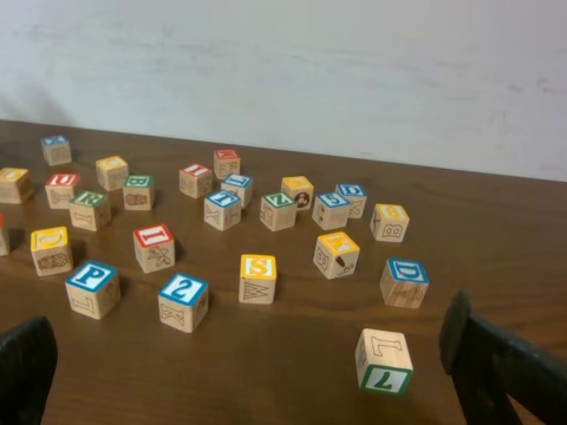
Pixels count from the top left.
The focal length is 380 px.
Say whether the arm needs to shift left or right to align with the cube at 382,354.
Right
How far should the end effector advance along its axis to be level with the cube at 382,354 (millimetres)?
123 millimetres
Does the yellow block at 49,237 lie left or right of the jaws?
Left
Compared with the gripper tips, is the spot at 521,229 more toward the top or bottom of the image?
Top
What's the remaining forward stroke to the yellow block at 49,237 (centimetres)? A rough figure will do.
23 centimetres
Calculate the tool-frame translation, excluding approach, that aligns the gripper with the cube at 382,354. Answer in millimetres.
92 millimetres right, 125 millimetres down
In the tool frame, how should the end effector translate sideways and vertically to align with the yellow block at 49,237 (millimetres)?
177 millimetres left, 92 millimetres down
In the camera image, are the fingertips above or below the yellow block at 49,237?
Below
